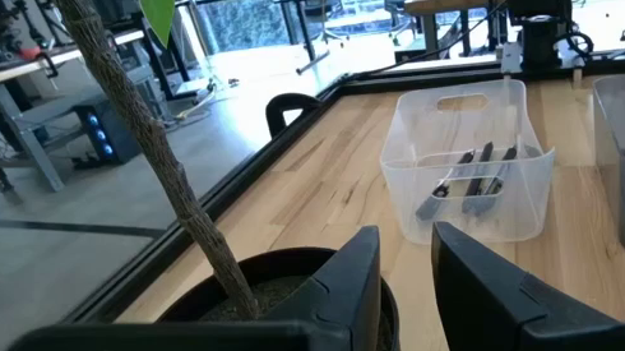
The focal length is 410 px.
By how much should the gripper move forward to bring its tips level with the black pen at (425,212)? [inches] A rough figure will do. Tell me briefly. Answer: 9 in forward.
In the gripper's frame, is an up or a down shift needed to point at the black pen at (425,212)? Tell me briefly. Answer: You'd move down.
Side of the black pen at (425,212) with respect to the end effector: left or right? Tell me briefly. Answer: Going by the photo, right.
